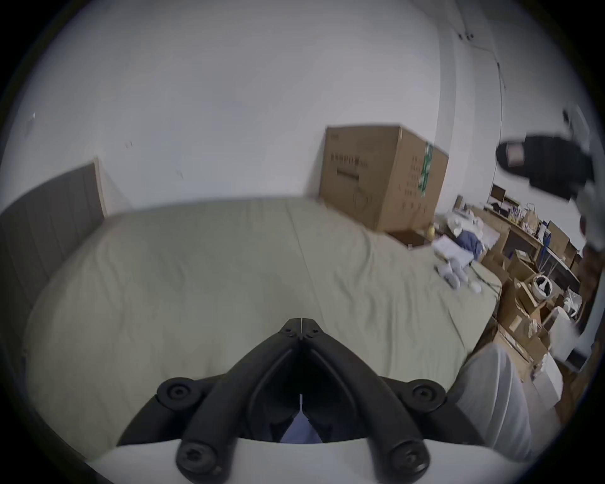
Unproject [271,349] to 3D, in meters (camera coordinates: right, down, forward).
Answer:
(-0.015, 0.050, 0.074)

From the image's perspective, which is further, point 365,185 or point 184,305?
point 365,185

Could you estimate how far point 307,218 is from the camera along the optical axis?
2.762 ft

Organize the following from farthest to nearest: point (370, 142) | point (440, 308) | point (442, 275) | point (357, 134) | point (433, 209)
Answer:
1. point (433, 209)
2. point (357, 134)
3. point (370, 142)
4. point (442, 275)
5. point (440, 308)

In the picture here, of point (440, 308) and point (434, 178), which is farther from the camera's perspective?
point (434, 178)

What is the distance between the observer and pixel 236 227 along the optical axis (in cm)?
67.2

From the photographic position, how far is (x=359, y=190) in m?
0.880

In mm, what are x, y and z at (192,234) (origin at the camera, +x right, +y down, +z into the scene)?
(-414, -32, 588)

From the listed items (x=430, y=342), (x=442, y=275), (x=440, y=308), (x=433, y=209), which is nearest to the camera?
(x=430, y=342)

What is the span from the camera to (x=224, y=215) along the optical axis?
77.2 centimetres

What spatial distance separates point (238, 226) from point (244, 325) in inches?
18.05

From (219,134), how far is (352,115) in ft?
2.994

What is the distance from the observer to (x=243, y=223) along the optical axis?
2.345 feet

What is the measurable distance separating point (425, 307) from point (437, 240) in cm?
62.7

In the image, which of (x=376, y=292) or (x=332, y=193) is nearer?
(x=376, y=292)

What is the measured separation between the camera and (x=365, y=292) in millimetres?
435

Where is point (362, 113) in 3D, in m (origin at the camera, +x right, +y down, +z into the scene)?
(0.445, -0.965, 1.069)

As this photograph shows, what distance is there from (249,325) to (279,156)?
101.3 cm

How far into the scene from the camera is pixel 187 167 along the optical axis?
2.766ft

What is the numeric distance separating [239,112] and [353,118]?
79.2 cm

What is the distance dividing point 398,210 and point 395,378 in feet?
2.478

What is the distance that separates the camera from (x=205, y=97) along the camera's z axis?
2.228 feet

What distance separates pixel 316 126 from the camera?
102.4 cm
